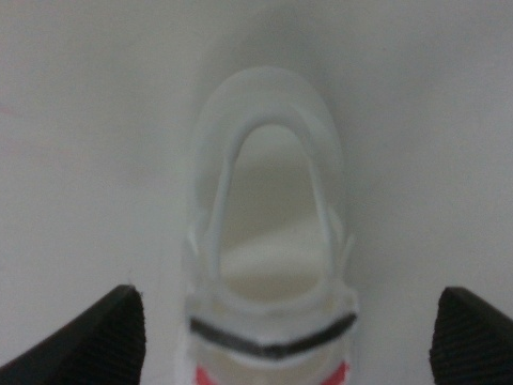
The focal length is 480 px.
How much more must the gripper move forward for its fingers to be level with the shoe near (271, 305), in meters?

0.011

